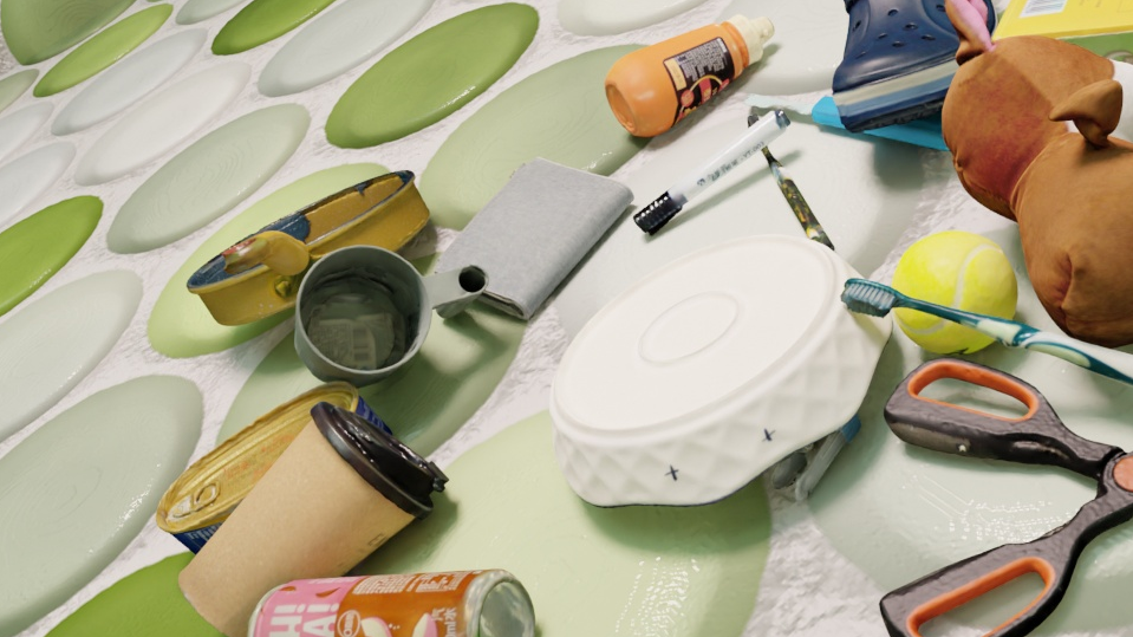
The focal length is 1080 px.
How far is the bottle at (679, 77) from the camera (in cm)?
87.6
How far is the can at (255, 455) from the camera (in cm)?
70.8
